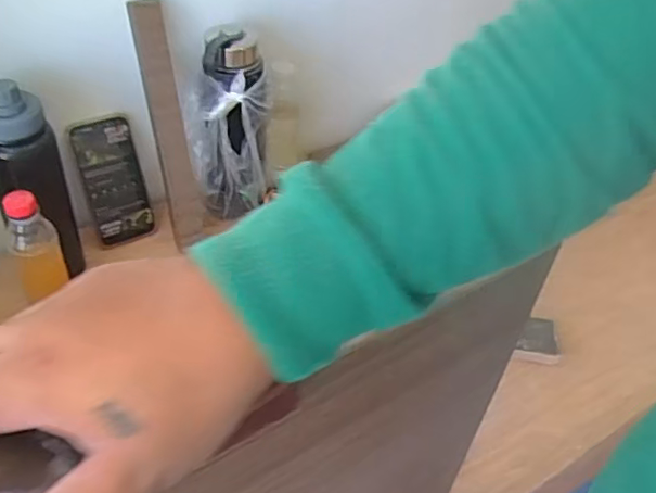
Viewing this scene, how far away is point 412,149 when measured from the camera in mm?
251

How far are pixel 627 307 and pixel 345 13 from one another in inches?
22.37

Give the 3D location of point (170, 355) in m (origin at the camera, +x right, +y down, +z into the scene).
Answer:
(-0.055, 0.038, 0.224)

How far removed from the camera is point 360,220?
0.241 m

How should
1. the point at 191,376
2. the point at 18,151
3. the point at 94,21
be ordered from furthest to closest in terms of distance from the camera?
the point at 94,21
the point at 18,151
the point at 191,376

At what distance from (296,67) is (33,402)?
2.527ft

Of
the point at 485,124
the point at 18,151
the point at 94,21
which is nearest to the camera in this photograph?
the point at 485,124

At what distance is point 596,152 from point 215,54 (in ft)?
1.891

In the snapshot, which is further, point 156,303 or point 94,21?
point 94,21

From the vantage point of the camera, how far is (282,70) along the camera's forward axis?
90.1cm

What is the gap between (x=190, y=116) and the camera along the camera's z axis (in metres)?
0.795

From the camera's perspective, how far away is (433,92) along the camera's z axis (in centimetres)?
26.6

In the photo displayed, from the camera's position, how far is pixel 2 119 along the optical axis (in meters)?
0.646

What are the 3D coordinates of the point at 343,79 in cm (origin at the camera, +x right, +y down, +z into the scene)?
(2.4, -26.2, 101.4)

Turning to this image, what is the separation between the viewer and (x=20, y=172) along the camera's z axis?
695mm

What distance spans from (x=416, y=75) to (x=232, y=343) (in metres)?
0.923

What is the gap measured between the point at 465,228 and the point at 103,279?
0.469 ft

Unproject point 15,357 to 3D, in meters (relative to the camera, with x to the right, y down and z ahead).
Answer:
(-0.109, 0.039, 0.220)

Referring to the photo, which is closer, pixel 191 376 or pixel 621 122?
pixel 191 376

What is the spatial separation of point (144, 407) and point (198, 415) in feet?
0.065

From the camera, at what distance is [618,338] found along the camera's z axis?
818 mm

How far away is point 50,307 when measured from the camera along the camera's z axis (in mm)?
238

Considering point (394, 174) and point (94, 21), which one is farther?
point (94, 21)
